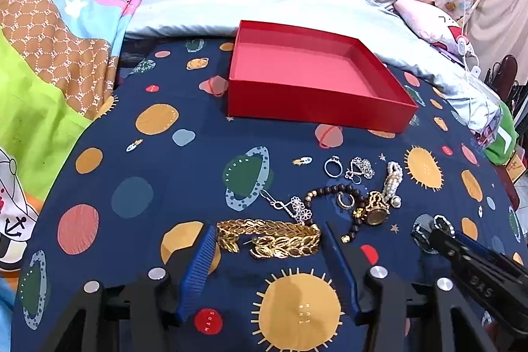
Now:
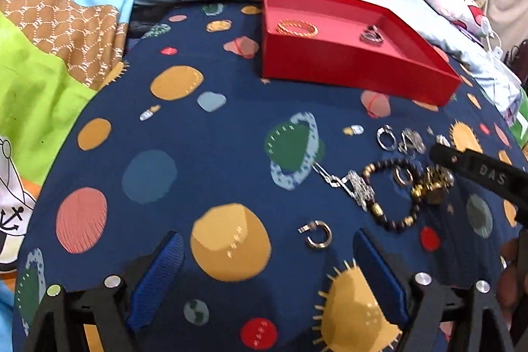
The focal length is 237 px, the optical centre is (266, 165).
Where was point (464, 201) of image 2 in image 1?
[411, 221]
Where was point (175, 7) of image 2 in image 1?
[161, 42]
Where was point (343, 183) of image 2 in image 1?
[286, 207]
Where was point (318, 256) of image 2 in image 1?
[259, 265]
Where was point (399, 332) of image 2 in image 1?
[333, 334]
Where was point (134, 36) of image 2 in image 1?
[125, 65]
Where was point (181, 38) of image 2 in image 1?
[163, 75]
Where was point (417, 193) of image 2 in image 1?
[357, 215]
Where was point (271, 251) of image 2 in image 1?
[220, 259]
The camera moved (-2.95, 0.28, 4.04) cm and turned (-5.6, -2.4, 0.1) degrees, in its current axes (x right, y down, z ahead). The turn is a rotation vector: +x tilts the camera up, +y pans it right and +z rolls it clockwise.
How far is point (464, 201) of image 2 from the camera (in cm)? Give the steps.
In image 1: (411, 221)
Lens distortion: too large to triangulate
Depth by eye ~ 16.7 cm
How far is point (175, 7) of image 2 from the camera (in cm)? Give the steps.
In image 1: (161, 42)
Lens distortion: too large to triangulate
Depth by eye ~ 34.5 cm
